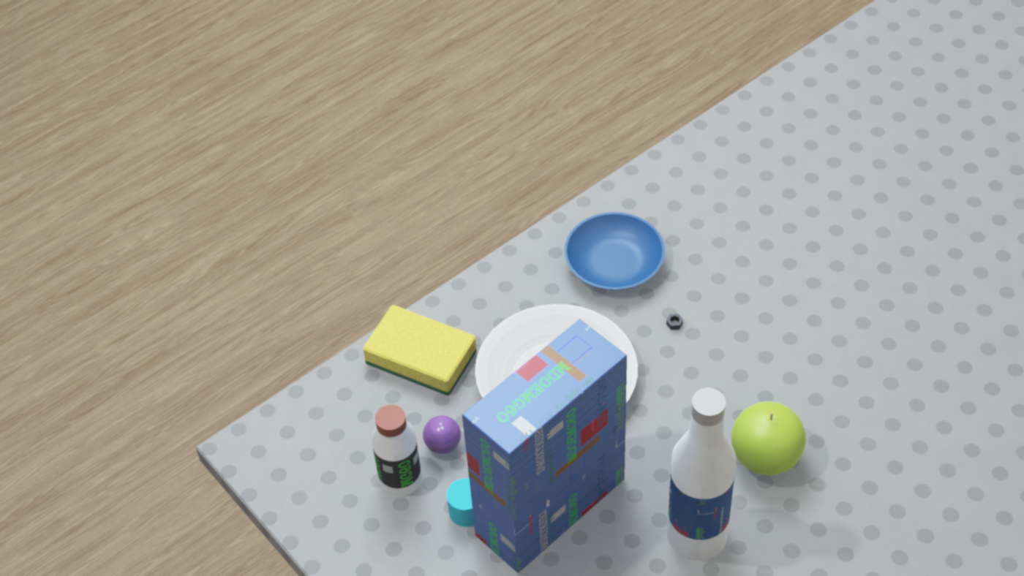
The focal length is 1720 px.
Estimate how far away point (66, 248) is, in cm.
292.5
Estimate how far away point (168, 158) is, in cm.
304.8
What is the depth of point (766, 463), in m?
1.71
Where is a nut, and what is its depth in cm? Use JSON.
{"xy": [674, 318], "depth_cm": 187.9}
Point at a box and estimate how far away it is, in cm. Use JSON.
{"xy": [547, 444], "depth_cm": 157.3}
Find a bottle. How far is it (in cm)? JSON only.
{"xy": [396, 452], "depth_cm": 169.4}
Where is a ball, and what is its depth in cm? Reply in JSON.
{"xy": [442, 434], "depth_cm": 175.7}
